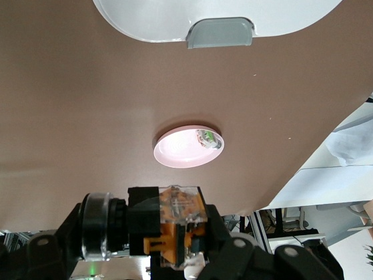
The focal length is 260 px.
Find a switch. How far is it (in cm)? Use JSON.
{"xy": [177, 220], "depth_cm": 12.5}
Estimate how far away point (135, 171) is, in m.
0.775
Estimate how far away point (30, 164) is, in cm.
68.8
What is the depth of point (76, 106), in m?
0.530
